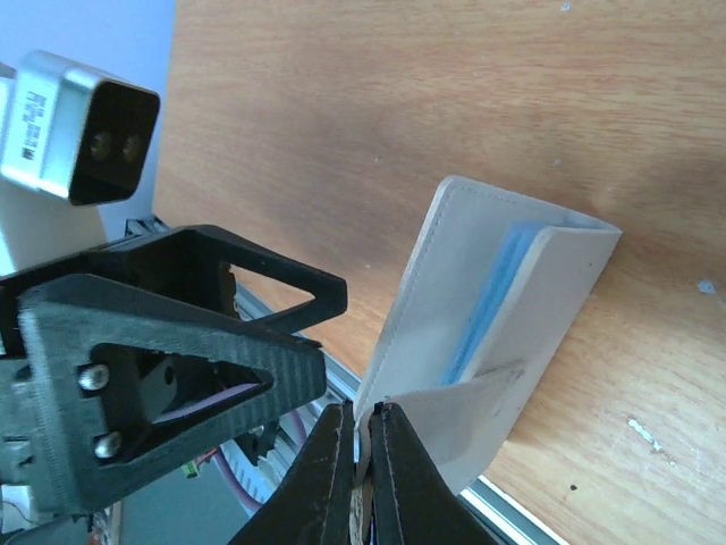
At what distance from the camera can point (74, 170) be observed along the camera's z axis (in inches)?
5.27

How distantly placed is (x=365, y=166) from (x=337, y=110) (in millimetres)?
46

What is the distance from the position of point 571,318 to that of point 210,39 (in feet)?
1.332

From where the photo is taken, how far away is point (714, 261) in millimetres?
141

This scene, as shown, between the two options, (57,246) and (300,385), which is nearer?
(300,385)

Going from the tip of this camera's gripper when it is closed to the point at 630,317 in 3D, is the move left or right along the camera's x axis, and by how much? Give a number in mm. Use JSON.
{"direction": "right", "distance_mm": 96}

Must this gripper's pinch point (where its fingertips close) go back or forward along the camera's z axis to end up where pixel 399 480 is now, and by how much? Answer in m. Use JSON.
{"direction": "back", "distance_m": 0.033}

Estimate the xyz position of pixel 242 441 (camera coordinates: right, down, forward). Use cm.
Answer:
(-9.1, 13.3, 34.3)

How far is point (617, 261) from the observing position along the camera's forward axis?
16.2 cm

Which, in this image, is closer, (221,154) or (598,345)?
(598,345)

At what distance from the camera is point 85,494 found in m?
0.118

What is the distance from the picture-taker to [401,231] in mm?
240

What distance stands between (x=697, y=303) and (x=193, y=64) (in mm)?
461

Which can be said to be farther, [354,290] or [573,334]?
[354,290]

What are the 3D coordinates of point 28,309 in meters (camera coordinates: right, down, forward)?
(-0.079, 0.010, 0.105)

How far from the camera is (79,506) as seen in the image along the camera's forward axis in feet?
0.386

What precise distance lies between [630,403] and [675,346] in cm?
2.6

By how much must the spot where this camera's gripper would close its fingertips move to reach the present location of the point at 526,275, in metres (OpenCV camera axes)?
(0.040, -0.032, 0.014)

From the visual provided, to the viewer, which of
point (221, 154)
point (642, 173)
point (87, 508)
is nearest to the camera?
point (87, 508)

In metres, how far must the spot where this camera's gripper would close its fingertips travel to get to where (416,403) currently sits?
0.014

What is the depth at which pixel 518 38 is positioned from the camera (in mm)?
189

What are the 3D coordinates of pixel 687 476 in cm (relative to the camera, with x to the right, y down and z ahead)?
(10.9, 6.9, 14.6)

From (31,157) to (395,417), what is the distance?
130 mm

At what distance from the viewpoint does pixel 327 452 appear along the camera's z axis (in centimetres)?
7.1

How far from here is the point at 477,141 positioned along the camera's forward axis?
0.205 m

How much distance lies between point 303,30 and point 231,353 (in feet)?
0.852

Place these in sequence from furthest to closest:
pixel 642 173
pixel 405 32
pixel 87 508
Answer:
1. pixel 405 32
2. pixel 642 173
3. pixel 87 508
